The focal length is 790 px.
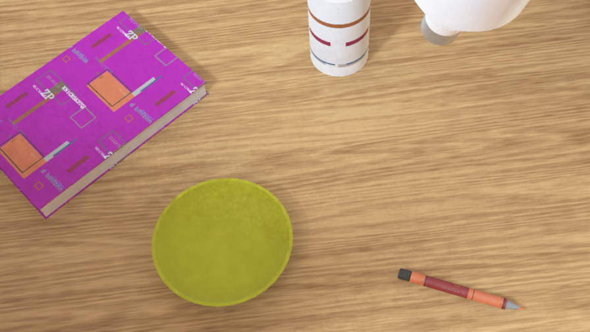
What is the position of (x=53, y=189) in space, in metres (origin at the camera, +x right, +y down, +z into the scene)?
(-0.225, 0.022, 0.733)

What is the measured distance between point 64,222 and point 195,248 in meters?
0.131

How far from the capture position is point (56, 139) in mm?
762

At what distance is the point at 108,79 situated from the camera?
797 millimetres

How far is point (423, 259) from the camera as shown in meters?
0.699

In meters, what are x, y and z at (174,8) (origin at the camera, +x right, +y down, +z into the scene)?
(-0.132, -0.173, 0.868)

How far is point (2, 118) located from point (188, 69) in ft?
0.622

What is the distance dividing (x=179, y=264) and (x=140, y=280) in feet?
0.124

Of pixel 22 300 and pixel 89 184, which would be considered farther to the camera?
pixel 89 184

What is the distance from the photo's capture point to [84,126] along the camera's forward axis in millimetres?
768

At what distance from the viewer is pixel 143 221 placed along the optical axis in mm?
733

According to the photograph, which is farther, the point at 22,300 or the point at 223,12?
the point at 223,12

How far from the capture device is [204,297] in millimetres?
674

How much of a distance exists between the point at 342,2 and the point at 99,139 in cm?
26.5

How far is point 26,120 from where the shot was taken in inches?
30.54

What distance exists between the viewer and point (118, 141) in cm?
75.7

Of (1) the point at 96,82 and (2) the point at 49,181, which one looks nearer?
(2) the point at 49,181

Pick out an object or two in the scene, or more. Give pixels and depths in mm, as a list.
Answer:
- pen [457,290]: 673 mm
- book [91,110]: 777 mm
- bowl [222,242]: 713 mm
